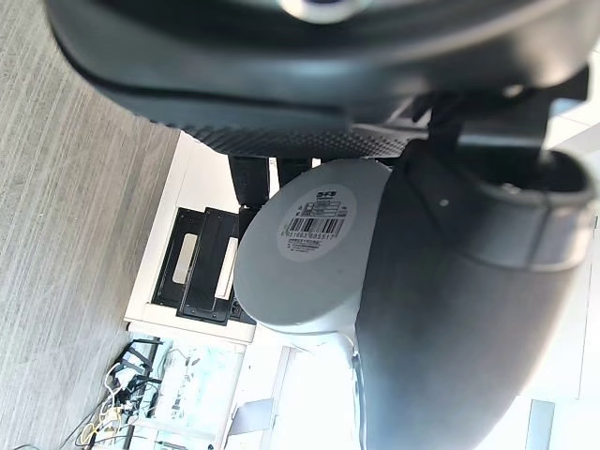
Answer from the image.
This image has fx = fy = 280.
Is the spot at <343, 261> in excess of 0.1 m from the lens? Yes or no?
no

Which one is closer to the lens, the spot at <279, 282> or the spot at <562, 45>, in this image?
the spot at <562, 45>

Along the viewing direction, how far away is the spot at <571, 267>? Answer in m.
0.045 m

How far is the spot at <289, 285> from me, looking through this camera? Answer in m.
0.084 m

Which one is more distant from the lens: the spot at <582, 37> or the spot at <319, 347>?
the spot at <319, 347>

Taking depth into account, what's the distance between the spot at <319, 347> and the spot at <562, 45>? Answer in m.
0.079 m

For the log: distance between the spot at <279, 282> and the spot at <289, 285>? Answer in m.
0.004 m

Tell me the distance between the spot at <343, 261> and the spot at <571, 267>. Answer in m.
0.046 m

